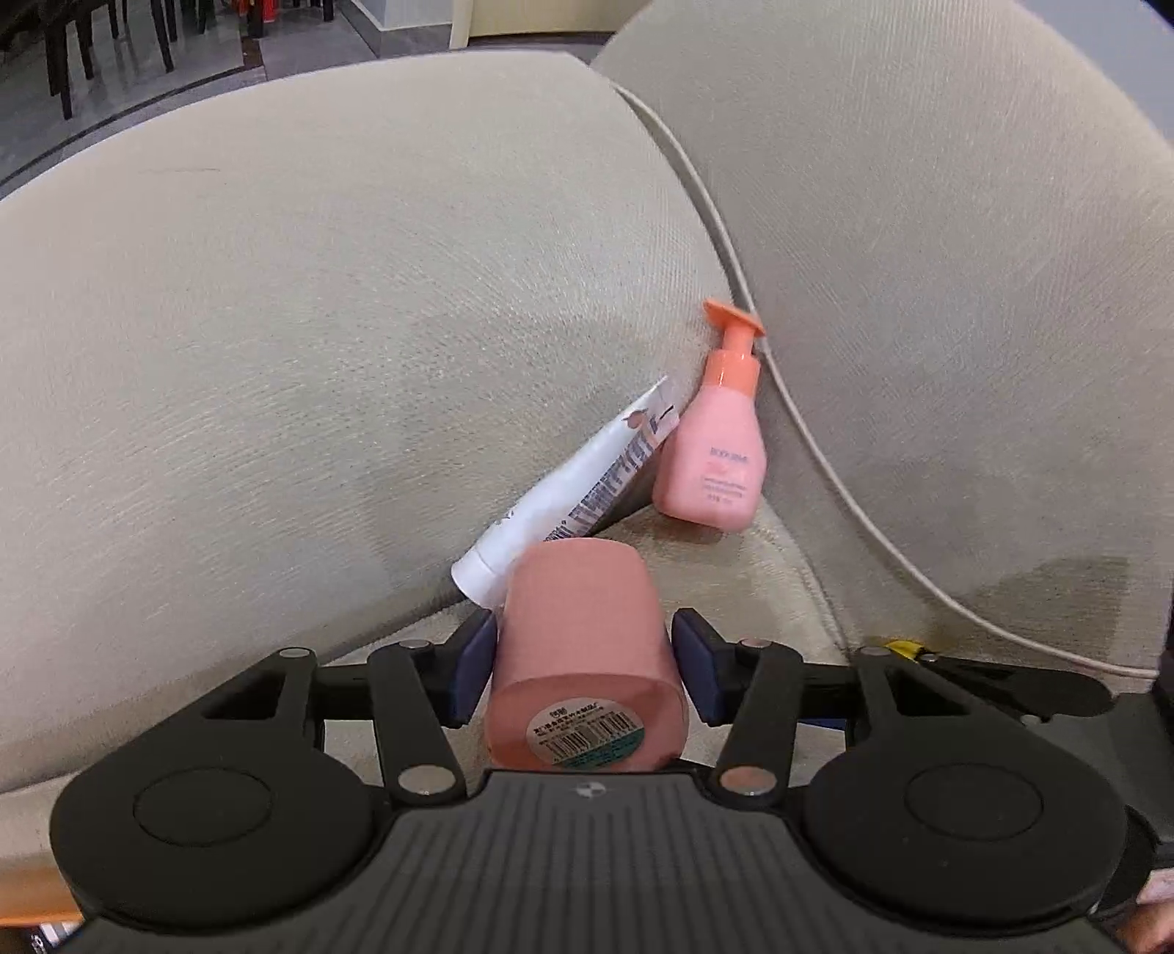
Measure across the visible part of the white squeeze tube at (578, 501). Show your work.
Actual span ~ 2.8 cm
Opposite edges: (552, 470), (597, 523)
Apparent span = sqrt((597 - 552)**2 + (523 - 470)**2) = 70 px
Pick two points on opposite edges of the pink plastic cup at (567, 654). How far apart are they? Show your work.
Actual span ~ 4.2 cm
Opposite edges: (496, 654), (671, 654)
Apparent span = 671 - 496 = 175 px
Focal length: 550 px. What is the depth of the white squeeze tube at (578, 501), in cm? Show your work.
Depth = focal length * actual span / apparent span = 550 * 2.8 / 70 = 22.0 cm
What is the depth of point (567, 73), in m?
0.239
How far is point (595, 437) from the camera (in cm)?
21.9
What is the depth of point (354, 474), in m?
0.188
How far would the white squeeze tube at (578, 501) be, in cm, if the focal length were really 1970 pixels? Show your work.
Depth = focal length * actual span / apparent span = 1970 * 2.8 / 70 = 78.8 cm
